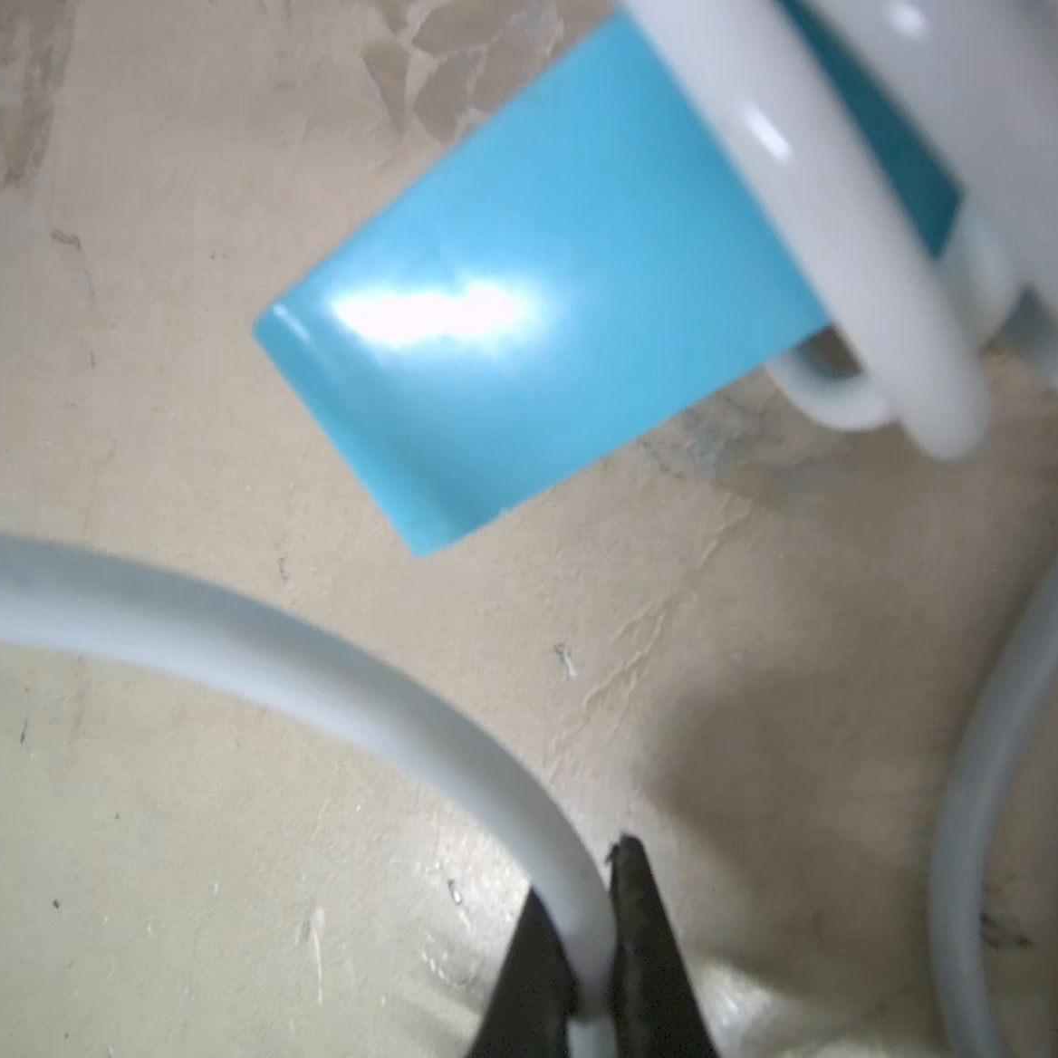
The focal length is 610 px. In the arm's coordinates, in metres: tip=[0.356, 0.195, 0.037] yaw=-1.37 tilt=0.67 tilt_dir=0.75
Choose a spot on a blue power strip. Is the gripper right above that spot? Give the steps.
Blue power strip: at (530, 330)
Going straight down, the gripper lands at: (639, 837)
Offset right in the picture ~ 0.007 m, ignoring height (the point only appears left of the landing spot because of the viewpoint)
Offset up in the picture ~ 0.067 m
Picture right, in the arm's axes = (cos(yaw), sin(yaw)) = (cos(-1.37), sin(-1.37)) = (0.199, -0.980)
Picture up, in the arm's axes = (-sin(yaw), cos(yaw)) = (0.980, 0.199)
Move = offset right * picture right + offset up * picture up = 0.007 * (0.199, -0.980) + 0.067 * (0.980, 0.199) = (0.067, 0.006) m
New position = tip + move = (0.356, 0.195) + (0.067, 0.006) = (0.423, 0.201) m
Length of the move = sqrt(0.067**2 + 0.006**2) = 0.067 m
Lined up (within 0.02 m)? 0.067 >= 0.02, so no
